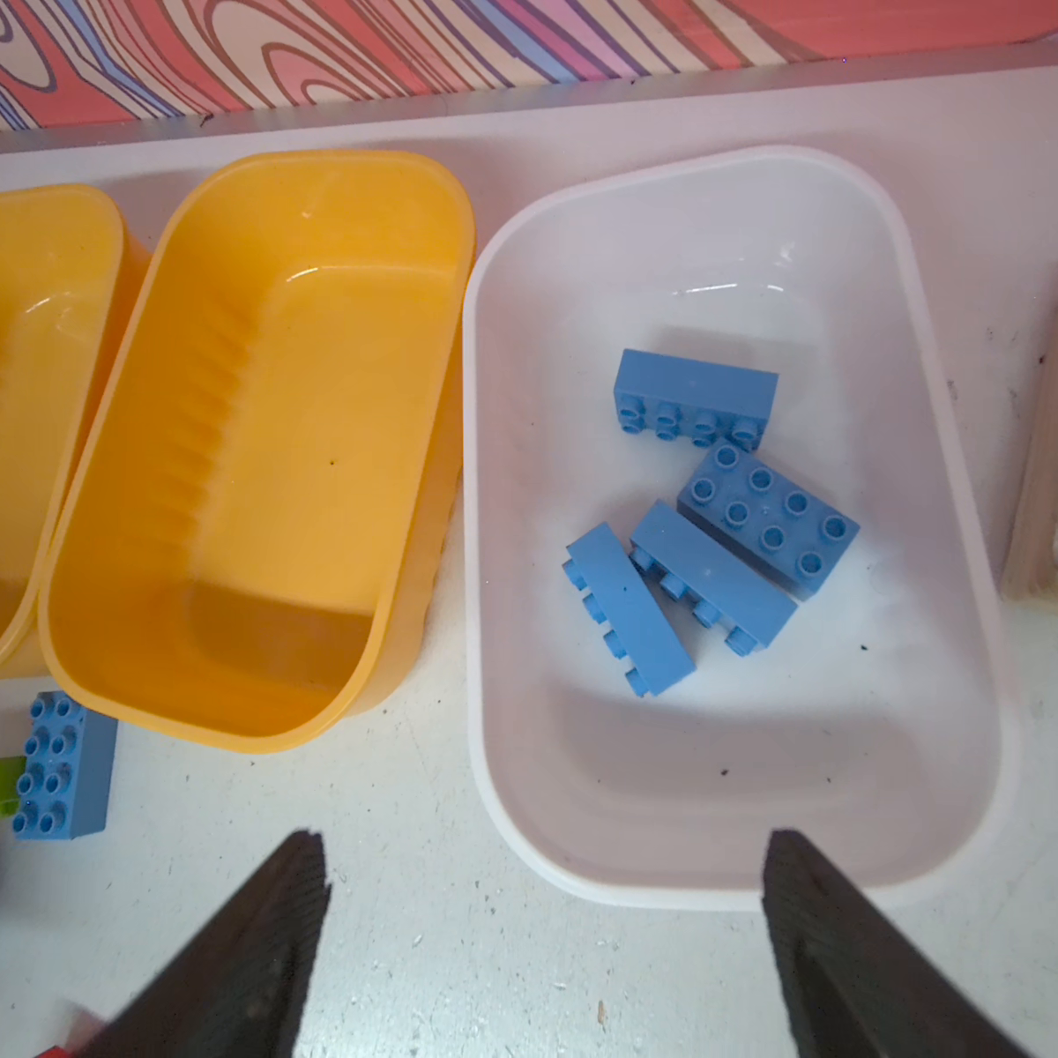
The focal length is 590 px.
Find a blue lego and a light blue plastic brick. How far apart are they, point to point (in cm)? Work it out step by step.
Blue lego: pixel (61, 787), depth ≈ 27.9 cm
Light blue plastic brick: pixel (619, 604), depth ≈ 22.8 cm
Difference in the image plane ≈ 26.9 cm
Depth difference = 27.9 - 22.8 = 5.1 cm
Straight-line distance = √(difference in the image plane² + depth difference²) = √(26.9² + 5.1²) = 27.4 cm
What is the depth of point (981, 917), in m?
0.210
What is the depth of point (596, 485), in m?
0.273
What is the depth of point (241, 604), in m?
0.300
